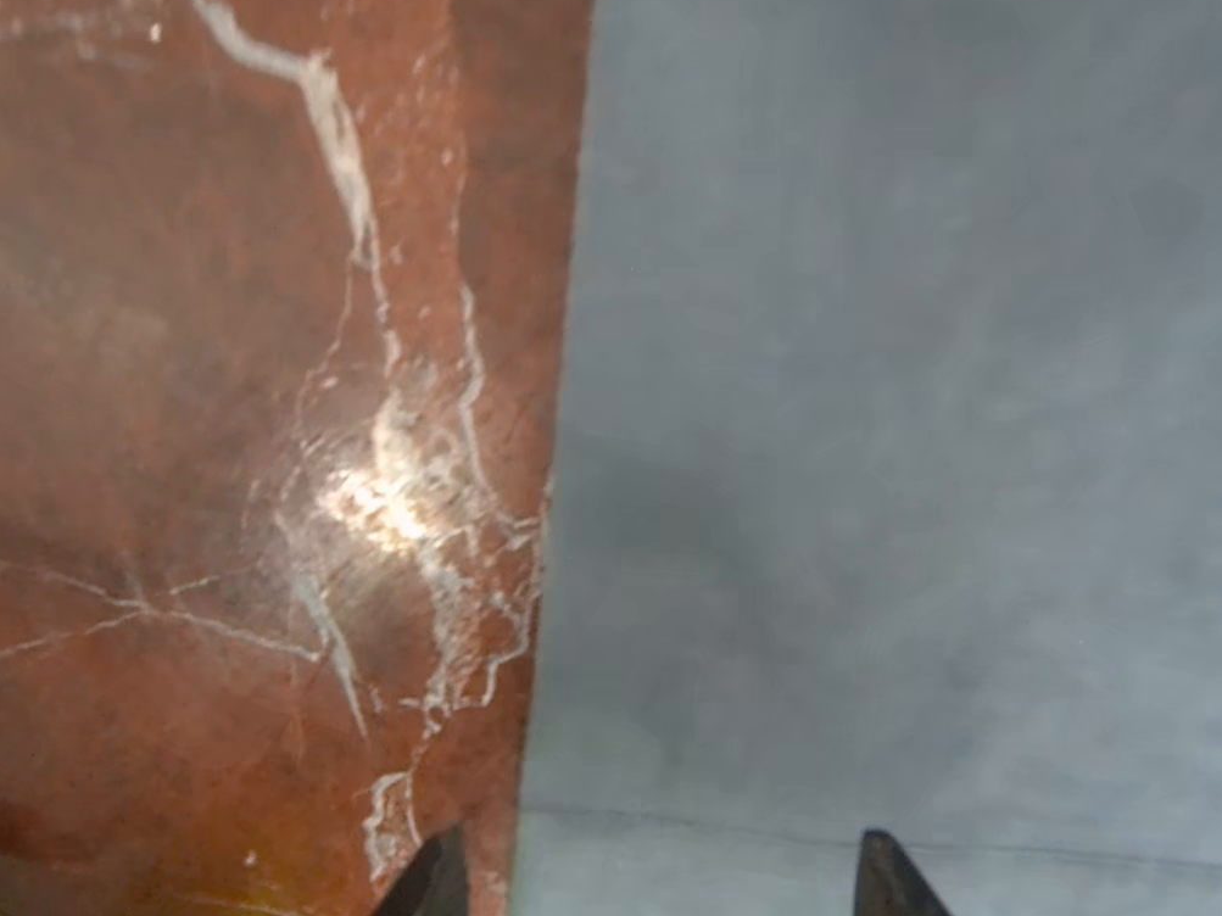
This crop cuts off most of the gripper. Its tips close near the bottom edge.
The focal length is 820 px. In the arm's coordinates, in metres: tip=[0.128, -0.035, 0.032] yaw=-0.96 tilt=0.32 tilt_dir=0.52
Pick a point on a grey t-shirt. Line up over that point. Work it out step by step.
Grey t-shirt: at (1137, 324)
Spot straight below the gripper: (642, 746)
Gap right in the image ≈ 0.070 m
Gap up in the image ≈ 0.060 m
Image right, in the arm's axes = (cos(yaw), sin(yaw)) = (cos(-0.96), sin(-0.96)) = (0.574, -0.819)
Image up, in the arm's axes = (-sin(yaw), cos(yaw)) = (0.819, 0.574)
Move = gap right * image right + gap up * image up = 0.070 * (0.574, -0.819) + 0.060 * (0.819, 0.574) = (0.089, -0.023) m
New position = tip + move = (0.128, -0.035) + (0.089, -0.023) = (0.217, -0.058) m
Length of the move = sqrt(0.089^2 + (-0.023)^2) = 0.092 m
Lined up before moving (within 0.02 m)? 0.092 >= 0.02, so no
